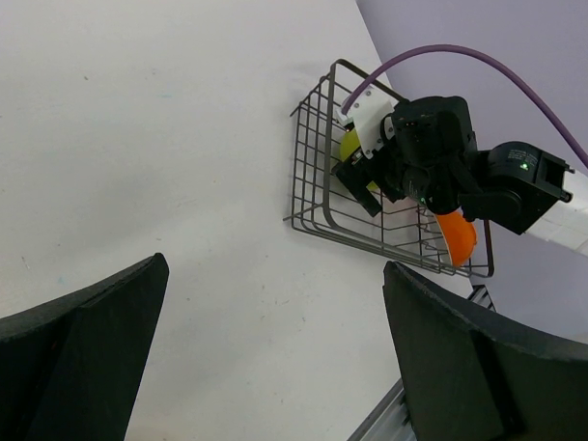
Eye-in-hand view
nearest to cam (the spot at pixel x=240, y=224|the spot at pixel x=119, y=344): spot at pixel x=119, y=344
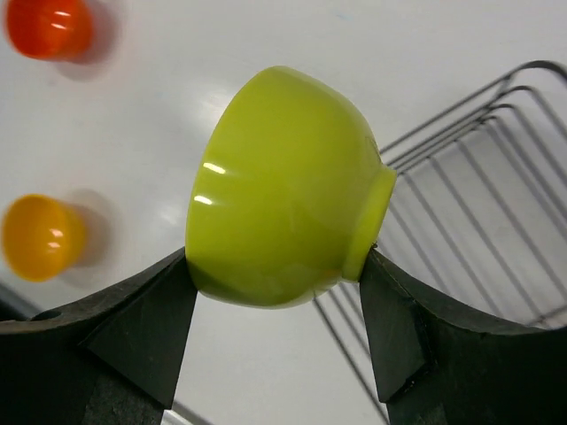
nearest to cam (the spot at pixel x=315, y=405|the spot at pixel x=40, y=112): spot at pixel x=315, y=405
